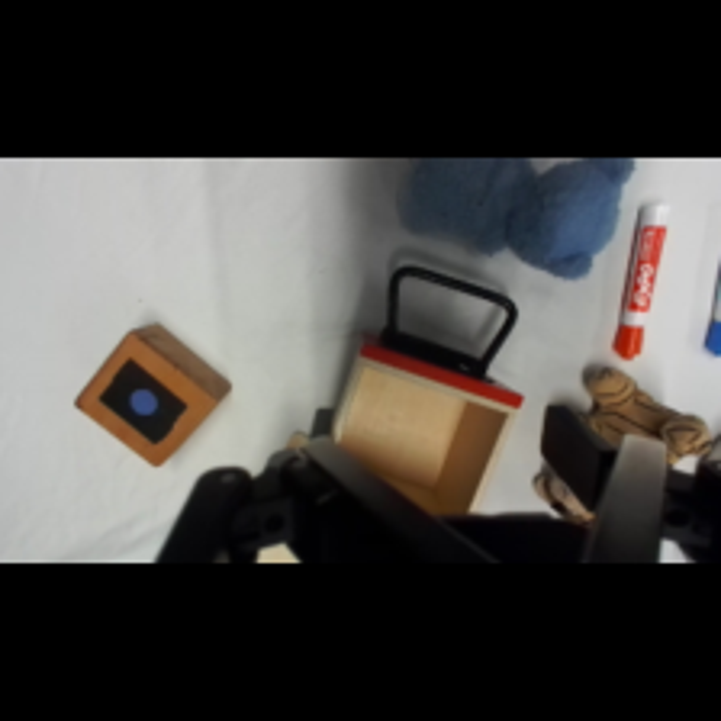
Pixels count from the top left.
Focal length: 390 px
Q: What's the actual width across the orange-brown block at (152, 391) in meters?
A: approx. 0.085 meters
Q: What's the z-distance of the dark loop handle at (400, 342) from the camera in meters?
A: approx. 0.328 meters
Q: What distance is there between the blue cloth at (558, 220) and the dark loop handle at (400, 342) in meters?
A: approx. 0.143 meters
